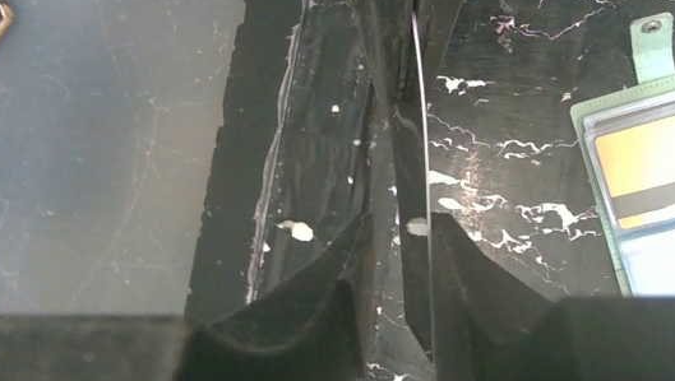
1. Is the point at (x=615, y=180) more in the foreground than the point at (x=82, y=103)? (Y/N)
Y
2. how far between the point at (x=232, y=268) and the point at (x=10, y=185)
Report lengths in inches.
about 9.9 inches
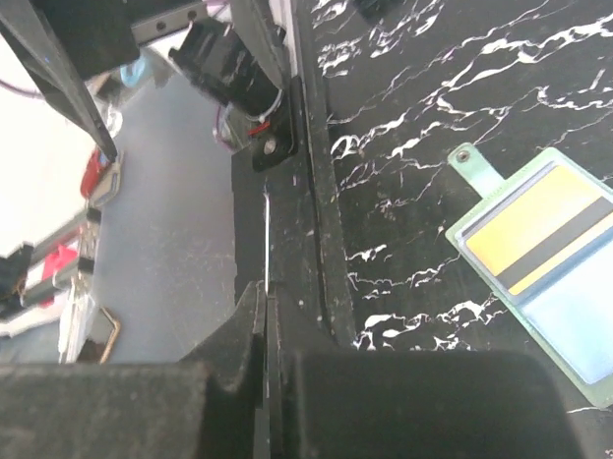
3. Is the point at (x=102, y=239) more in the foreground than the point at (x=321, y=268)? (Y/N)
N
4. how far between the point at (x=102, y=239) and the point at (x=327, y=257)
Report lengths in inches.
about 21.3 inches
